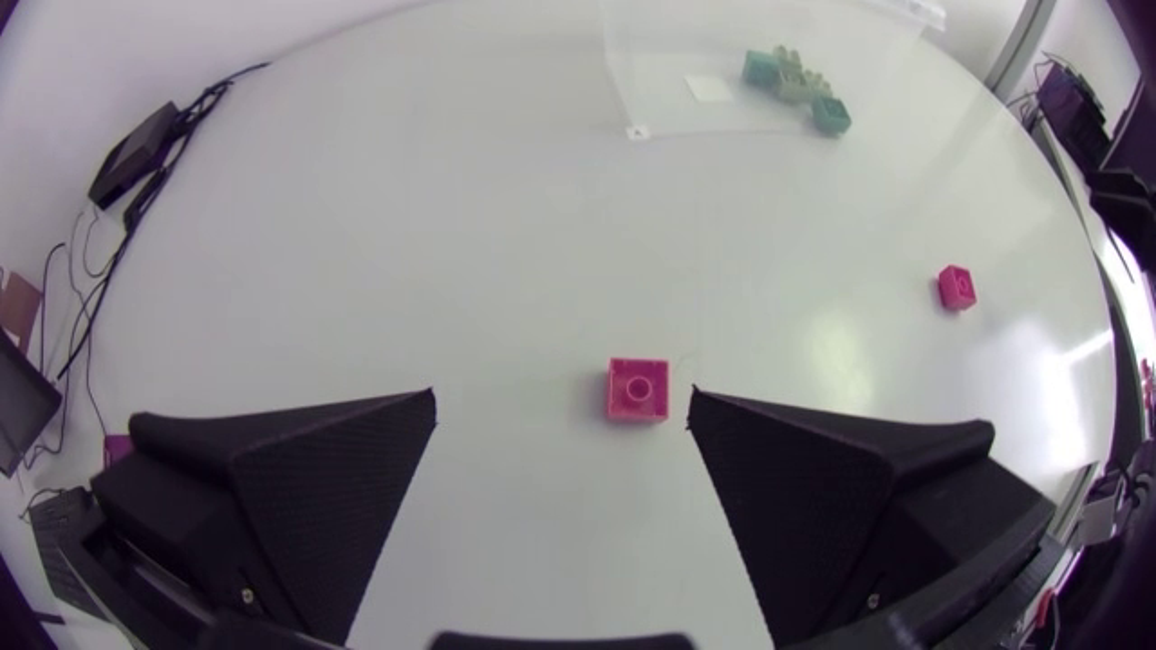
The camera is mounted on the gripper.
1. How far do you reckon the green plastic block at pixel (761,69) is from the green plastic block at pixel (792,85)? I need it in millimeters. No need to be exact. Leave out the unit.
35
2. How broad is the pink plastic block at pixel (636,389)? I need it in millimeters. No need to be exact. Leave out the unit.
32
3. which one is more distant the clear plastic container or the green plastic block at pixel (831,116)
clear plastic container
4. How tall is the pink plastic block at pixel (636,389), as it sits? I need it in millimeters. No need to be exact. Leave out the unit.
22
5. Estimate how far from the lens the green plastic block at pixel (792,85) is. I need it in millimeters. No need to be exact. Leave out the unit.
314
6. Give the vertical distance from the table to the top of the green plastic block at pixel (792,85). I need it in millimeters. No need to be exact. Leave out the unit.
26
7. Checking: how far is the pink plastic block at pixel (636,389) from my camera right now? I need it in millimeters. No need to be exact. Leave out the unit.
214
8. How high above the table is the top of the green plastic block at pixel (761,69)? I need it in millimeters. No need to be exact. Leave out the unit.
32
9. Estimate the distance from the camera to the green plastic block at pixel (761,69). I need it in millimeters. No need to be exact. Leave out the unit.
326
